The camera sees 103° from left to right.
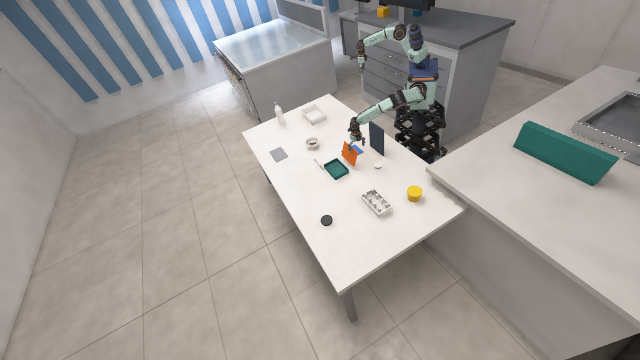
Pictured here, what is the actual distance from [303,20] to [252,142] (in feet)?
9.14

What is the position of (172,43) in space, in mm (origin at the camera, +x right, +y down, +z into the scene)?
(-2757, -2551, 4798)

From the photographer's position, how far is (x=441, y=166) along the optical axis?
65.52 inches

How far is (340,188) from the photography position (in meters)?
1.88

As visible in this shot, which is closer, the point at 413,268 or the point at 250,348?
the point at 250,348

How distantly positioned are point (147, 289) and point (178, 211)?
0.93 meters

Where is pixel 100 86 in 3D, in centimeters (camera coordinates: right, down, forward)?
(-398.5, -169.7, 466.1)

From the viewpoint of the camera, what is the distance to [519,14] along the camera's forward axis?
138.25 inches

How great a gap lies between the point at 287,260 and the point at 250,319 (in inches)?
21.84

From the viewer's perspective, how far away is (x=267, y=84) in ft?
12.16

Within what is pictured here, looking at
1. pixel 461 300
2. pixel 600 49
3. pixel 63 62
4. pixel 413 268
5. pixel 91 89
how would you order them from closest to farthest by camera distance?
pixel 461 300 < pixel 413 268 < pixel 600 49 < pixel 63 62 < pixel 91 89

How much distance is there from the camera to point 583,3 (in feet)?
9.62

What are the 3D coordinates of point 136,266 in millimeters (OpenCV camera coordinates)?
(-1891, 891, 2646)

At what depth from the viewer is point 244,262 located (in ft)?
8.05

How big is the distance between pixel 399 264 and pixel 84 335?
280.5 centimetres

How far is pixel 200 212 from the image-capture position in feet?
9.88

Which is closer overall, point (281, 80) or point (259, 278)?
point (259, 278)

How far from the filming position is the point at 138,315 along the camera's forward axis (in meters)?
2.28

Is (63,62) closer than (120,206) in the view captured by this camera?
No

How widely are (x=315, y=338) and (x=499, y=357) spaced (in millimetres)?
1216

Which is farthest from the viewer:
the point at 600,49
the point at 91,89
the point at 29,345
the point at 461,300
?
the point at 91,89

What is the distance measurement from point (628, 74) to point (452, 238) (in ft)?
6.08

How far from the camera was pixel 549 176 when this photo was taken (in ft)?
4.82
